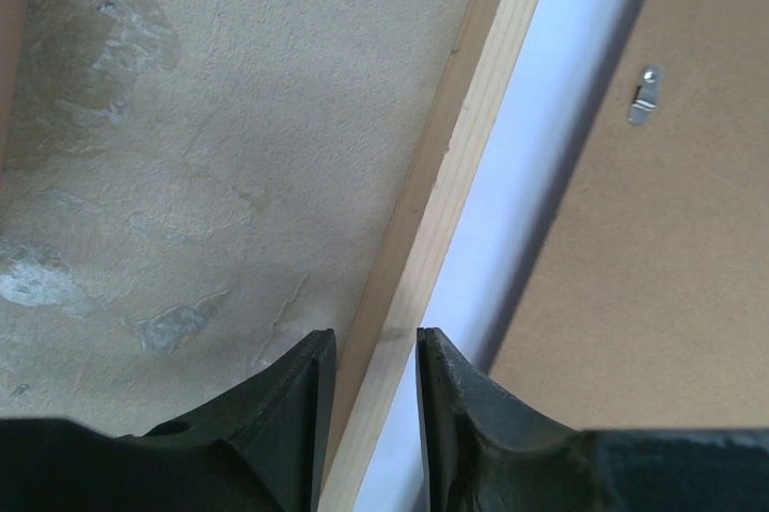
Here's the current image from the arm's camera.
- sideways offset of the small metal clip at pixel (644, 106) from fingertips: Right: 115 mm.
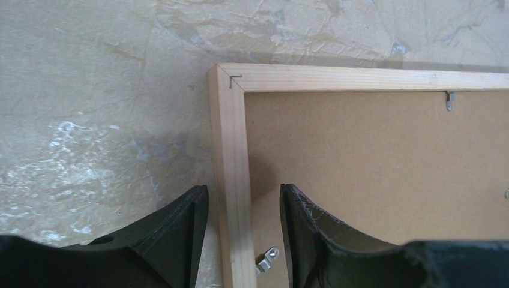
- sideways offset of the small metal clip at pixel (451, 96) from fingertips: Right: 180 mm.
